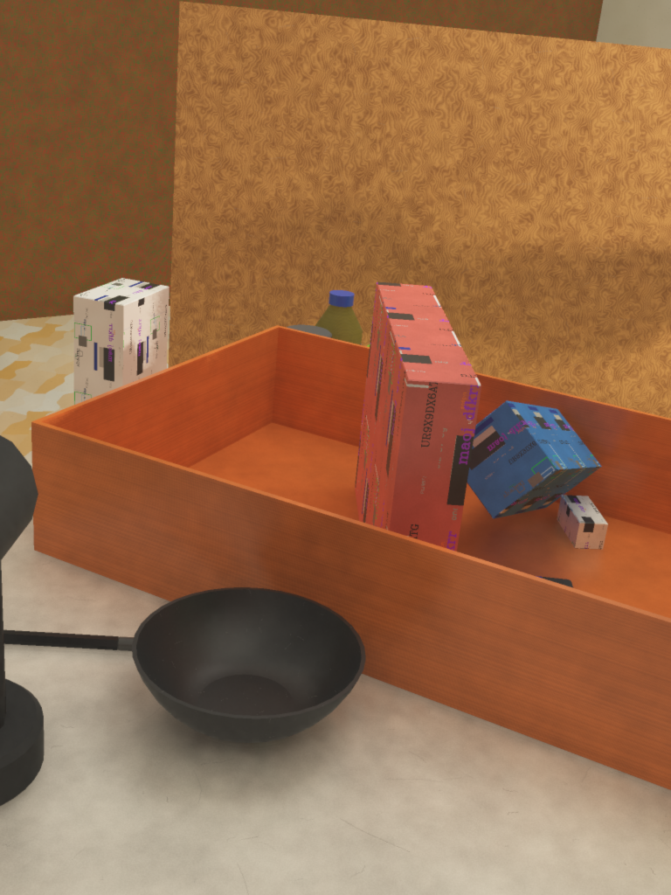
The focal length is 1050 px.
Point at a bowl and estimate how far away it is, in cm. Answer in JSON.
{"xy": [247, 662], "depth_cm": 77.9}
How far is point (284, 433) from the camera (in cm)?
121.2
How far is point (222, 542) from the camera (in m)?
0.812
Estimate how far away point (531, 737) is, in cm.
73.4
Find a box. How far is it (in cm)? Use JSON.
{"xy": [415, 419], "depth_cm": 75.1}
